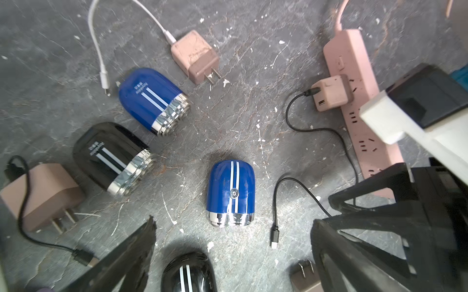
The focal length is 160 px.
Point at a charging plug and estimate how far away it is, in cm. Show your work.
Position in the image: (335, 94)
Endpoints: (327, 78), (336, 107)
Apparent size = √((336 - 327)² + (107 - 78)²) = 30 px
Actual size ≈ 4.0 cm
Depth = focal length × actual size / apparent size = 160 × 4.0 / 30 = 21.3 cm
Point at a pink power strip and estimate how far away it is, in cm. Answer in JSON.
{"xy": [345, 52], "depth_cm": 23.4}
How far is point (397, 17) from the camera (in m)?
0.311
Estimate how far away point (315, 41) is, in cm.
26.4
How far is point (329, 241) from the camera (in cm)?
7.7
